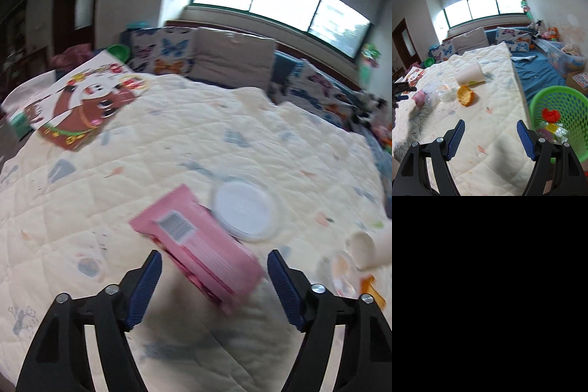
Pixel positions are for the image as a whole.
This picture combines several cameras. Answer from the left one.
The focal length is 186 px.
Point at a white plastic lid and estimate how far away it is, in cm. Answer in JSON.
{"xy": [244, 211], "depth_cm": 21.7}
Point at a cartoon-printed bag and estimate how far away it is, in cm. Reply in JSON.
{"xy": [84, 100], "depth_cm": 25.2}
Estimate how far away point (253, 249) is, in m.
0.194
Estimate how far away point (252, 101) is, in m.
0.362
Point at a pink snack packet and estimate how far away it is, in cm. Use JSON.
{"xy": [202, 244], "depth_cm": 15.6}
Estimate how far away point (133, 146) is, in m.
0.245
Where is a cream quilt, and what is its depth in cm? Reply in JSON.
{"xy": [154, 169], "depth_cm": 22.9}
